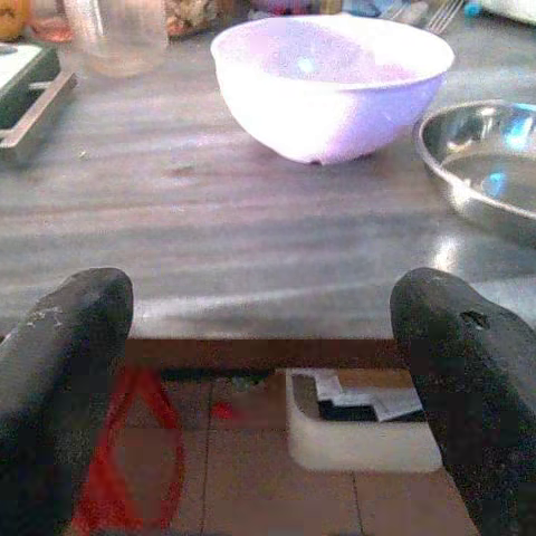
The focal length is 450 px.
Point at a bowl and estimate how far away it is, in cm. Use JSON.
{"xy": [325, 88], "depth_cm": 21.0}
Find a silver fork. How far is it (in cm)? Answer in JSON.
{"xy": [437, 25], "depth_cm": 48.7}
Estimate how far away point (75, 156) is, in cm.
26.8
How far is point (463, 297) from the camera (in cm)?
8.3
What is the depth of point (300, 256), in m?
0.200
